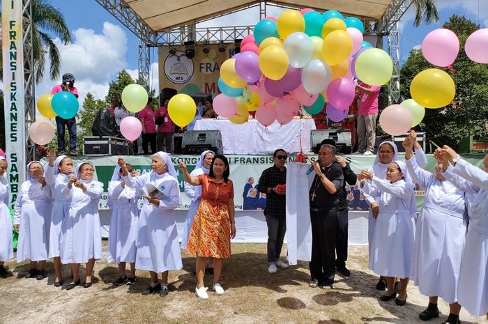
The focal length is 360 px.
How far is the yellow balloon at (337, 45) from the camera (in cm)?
339.8
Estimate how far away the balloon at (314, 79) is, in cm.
351.6
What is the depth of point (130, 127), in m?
4.32
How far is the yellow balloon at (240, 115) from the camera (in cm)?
475.4
